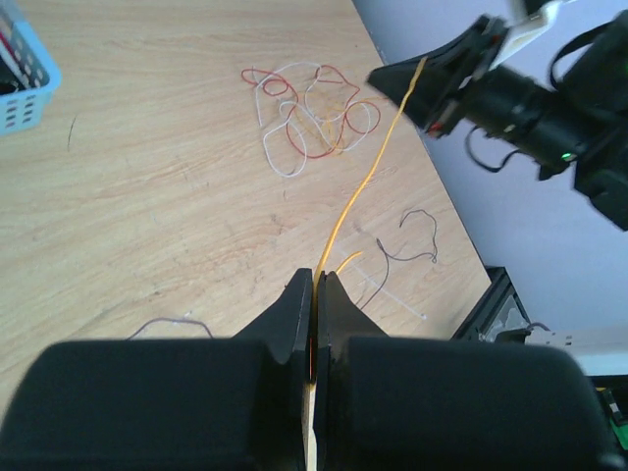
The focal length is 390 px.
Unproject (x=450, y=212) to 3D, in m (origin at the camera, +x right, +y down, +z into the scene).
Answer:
(0.295, -0.052, 0.830)

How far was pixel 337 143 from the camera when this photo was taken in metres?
0.661

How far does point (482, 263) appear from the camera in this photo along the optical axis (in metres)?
0.939

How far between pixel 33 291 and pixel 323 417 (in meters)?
0.393

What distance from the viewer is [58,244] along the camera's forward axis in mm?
374

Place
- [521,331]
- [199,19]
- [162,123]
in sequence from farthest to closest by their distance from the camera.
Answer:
[521,331] → [199,19] → [162,123]

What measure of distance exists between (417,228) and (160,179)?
48.0 centimetres

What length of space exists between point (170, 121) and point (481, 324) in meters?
0.688

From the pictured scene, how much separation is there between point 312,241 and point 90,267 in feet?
0.962

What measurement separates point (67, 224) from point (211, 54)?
314 millimetres

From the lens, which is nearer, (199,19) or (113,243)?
(113,243)

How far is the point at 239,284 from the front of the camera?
0.485 m

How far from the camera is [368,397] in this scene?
31mm

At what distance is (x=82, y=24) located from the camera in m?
0.444

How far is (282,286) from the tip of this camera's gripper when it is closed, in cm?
37.8

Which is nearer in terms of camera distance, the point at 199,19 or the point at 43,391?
the point at 43,391

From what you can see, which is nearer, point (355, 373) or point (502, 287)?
point (355, 373)

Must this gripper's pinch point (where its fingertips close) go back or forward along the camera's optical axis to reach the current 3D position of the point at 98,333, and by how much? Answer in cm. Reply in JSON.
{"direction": "forward", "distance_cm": 22.7}

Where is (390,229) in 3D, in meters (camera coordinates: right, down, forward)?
(0.135, -0.014, 0.691)

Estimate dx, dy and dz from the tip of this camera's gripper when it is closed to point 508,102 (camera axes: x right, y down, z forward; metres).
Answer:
(0.177, -0.136, 0.185)

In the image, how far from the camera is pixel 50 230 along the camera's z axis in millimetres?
373

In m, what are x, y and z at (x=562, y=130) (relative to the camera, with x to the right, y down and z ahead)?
(0.216, -0.093, 0.330)

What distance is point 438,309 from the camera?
719 millimetres

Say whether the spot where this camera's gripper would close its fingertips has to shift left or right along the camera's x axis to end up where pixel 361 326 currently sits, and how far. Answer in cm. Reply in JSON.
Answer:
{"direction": "right", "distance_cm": 1.7}

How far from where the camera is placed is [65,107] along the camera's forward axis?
409 millimetres

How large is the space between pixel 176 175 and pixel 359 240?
307 millimetres

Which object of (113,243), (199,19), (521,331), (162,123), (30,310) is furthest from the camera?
(521,331)
